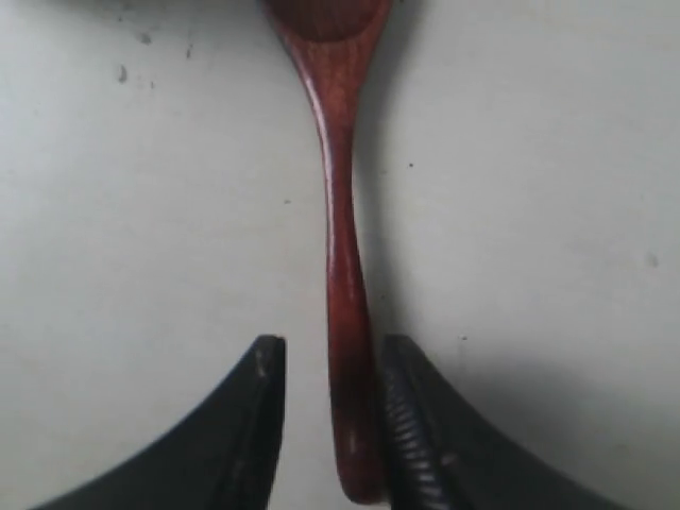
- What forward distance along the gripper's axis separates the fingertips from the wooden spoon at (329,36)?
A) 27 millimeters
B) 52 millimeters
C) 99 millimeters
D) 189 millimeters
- B
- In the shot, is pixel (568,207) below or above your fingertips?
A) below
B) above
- B
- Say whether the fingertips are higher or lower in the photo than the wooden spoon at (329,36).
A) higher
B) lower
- B
